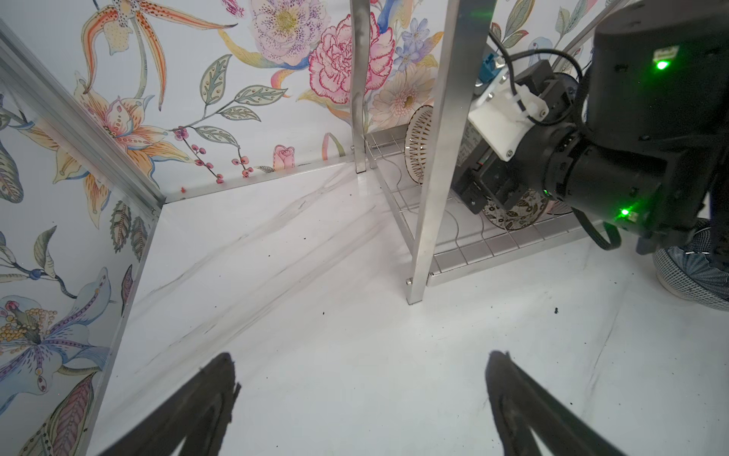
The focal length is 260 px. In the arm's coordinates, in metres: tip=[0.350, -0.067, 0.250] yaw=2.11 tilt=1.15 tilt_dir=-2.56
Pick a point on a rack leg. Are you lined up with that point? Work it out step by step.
Rack leg: at (449, 108)
Spot straight below the gripper: (376, 418)
Offset right in the picture ≈ 0.055 m
Offset up in the picture ≈ 0.121 m
Picture right, in the arm's axes = (cos(yaw), sin(yaw)) = (cos(2.11), sin(2.11)) = (-0.513, 0.858)
Picture up, in the arm's axes = (-sin(yaw), cos(yaw)) = (-0.858, -0.513)
Move = offset right × picture right + offset up × picture up = 0.055 × (-0.513, 0.858) + 0.121 × (-0.858, -0.513) = (-0.132, -0.015) m
Target = tip + move = (0.350, -0.067) + (-0.132, -0.015) = (0.218, -0.082) m
Length of the move = √((-0.132)² + (-0.015)²) = 0.133 m
Lined up (within 0.02 m)? 0.133 ≥ 0.02, so no
